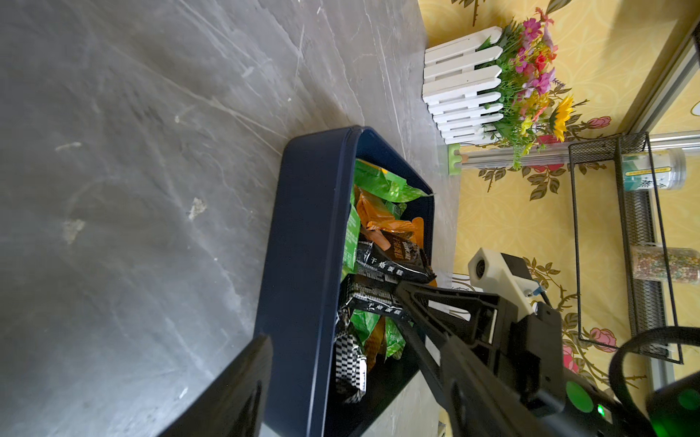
I need to line up with the black cookie packet seen at (394, 260). How far sideways (mm)? Return JSON. Positive means right.
Answer:
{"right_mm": 35}
I'd like the distance from the camera to the black cookie packet seen at (394, 260). Measure in mm. Return JSON.
Answer:
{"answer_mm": 200}
